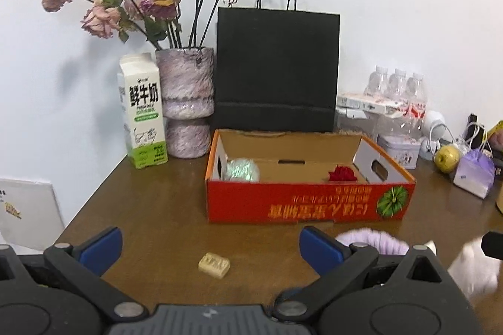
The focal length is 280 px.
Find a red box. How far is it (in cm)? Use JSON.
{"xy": [310, 204], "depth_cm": 36.7}
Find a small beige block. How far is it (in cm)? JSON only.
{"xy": [213, 266], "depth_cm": 30.2}
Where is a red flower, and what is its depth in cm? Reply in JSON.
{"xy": [342, 174], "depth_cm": 46.1}
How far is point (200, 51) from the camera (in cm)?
51.5
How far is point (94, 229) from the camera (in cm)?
37.7
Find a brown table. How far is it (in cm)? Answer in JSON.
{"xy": [145, 210], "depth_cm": 42.9}
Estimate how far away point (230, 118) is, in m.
0.571
